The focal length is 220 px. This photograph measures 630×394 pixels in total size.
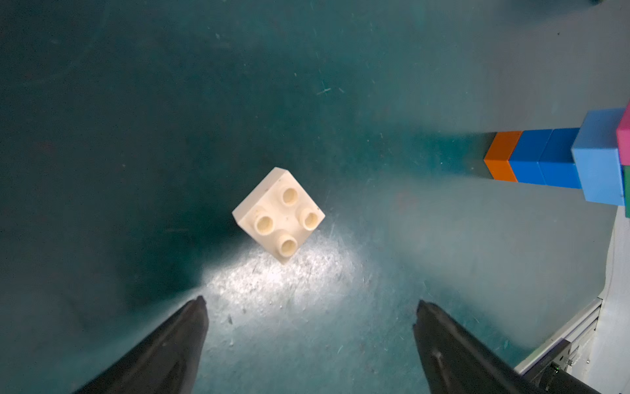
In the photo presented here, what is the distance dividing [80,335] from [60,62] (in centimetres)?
9.9

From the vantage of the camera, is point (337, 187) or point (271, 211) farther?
point (337, 187)

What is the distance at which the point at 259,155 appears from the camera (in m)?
0.112

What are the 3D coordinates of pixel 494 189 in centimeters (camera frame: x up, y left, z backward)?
(0.2, -18.0, -21.8)

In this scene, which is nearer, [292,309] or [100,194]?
[100,194]

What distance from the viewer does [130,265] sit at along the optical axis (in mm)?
95

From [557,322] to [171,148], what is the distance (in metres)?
0.592

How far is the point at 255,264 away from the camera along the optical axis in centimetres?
12.0

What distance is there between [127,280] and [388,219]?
0.150 m

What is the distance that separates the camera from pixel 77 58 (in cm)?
7.9

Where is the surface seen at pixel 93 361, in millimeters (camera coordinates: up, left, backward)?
(-68, 94, -94)

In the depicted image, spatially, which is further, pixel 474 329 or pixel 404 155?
pixel 474 329

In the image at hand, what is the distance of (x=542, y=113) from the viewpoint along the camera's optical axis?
237mm

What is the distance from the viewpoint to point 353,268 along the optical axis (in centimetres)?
15.1

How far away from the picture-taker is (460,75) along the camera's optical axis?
0.559 feet

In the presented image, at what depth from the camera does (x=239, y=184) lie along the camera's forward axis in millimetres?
110

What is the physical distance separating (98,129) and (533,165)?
27.0 centimetres
